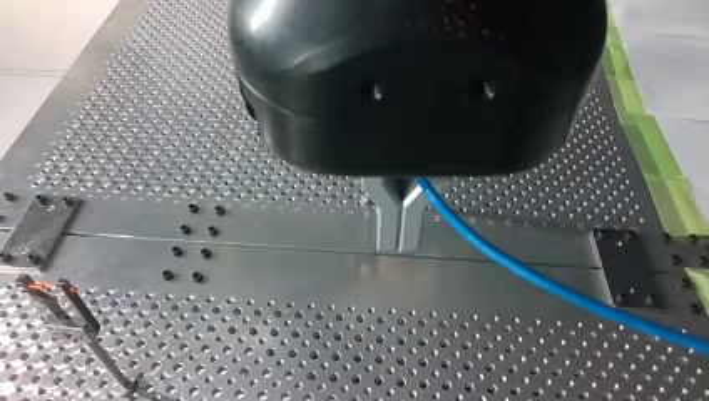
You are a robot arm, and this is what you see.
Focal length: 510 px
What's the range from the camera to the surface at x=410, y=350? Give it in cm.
47.1 centimeters

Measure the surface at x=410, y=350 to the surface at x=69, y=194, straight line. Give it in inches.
16.7 inches

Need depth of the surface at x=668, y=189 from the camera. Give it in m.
0.611 meters

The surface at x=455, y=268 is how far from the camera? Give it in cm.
53.2 centimeters

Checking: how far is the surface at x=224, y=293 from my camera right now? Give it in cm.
50.8 centimeters

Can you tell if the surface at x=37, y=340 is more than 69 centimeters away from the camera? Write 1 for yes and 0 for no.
0

